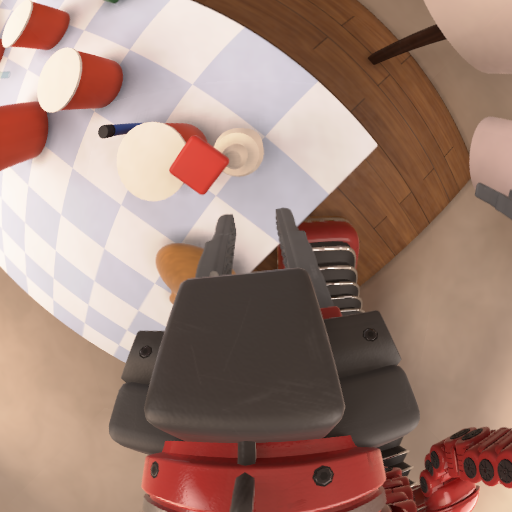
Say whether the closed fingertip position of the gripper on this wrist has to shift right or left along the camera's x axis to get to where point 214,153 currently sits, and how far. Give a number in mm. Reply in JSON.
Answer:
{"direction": "left", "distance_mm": 40}

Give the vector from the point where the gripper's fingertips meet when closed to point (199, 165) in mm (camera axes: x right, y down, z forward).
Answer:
(-55, -63, 38)

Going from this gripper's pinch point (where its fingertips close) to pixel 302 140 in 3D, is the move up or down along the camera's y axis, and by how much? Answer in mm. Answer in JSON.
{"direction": "up", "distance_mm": 203}

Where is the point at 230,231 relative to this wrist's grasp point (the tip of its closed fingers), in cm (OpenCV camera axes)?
(-1.6, 1.0, -2.3)

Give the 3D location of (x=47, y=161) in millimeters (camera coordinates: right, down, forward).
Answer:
(-581, -263, 391)

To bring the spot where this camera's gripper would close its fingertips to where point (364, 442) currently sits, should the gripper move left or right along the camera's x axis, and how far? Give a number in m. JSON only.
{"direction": "right", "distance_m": 0.024}

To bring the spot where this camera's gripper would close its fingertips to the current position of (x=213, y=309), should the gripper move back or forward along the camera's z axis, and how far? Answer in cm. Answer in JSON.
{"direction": "back", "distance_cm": 12.4}

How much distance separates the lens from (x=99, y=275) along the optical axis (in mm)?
596

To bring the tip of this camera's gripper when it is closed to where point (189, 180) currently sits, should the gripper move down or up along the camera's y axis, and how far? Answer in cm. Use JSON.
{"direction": "up", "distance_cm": 5.1}

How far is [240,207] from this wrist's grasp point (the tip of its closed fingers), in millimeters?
325

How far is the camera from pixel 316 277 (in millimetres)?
94

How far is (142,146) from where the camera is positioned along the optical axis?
10.72 inches

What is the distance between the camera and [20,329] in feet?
3.372

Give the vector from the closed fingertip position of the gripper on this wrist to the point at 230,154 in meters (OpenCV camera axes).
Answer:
(-0.026, -0.080, 0.051)

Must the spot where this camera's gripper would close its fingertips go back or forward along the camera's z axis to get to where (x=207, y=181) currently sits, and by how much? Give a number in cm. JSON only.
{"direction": "forward", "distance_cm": 4.7}

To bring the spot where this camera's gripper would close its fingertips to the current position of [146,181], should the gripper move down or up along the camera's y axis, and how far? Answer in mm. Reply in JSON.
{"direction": "up", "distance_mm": 88}

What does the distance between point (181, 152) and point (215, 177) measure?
44 mm

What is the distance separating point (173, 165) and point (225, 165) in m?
0.054

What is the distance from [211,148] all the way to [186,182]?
0.143 ft

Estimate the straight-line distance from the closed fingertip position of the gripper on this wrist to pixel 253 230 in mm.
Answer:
344
